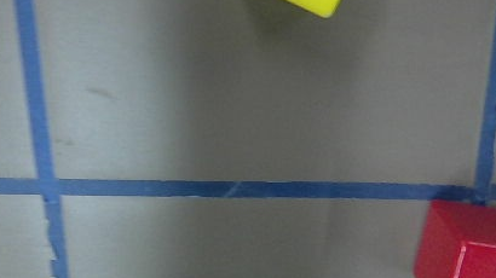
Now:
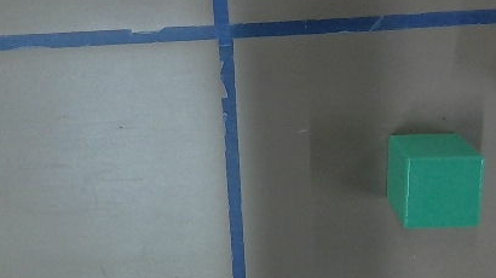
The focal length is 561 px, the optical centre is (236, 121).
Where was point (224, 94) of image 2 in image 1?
[52, 256]
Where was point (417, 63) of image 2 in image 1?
[282, 236]
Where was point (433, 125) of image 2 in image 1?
out of view
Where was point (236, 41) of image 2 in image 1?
[64, 198]
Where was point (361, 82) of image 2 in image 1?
[214, 254]
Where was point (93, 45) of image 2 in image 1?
out of view
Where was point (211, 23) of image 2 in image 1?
[33, 176]
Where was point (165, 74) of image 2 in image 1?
out of view
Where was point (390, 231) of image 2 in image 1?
out of view
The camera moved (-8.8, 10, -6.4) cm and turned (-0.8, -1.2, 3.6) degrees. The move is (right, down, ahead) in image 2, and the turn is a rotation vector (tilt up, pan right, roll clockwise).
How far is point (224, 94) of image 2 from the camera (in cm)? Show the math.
In image 1: (52, 256)
Lens distortion: small
With the camera's turn undone = (52, 256) rotated by (0.8, 1.2, -3.6) degrees = (74, 258)
Disparity in y = 258 - 94 = 164 px
Pixels from centre = 258 - 121 = 137 px
Depth = (focal length × move down - pixels from centre × move ahead) / disparity = (561 × 10 - 137 × (-6.4)) / 164 = (5610 - (-876.8)) / 164 = 6486.8 / 164 = 39.6 cm
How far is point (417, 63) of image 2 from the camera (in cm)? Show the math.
In image 1: (282, 236)
Lens distortion: small
With the camera's turn undone = (282, 236) rotated by (0.8, 1.2, -3.6) degrees = (301, 225)
Disparity in y = 225 - 63 = 162 px
Pixels from centre = 225 - 121 = 104 px
Depth = (focal length × move down - pixels from centre × move ahead) / disparity = (561 × 10 - 104 × (-6.4)) / 162 = (5610 - (-665.6)) / 162 = 6275.6 / 162 = 38.7 cm
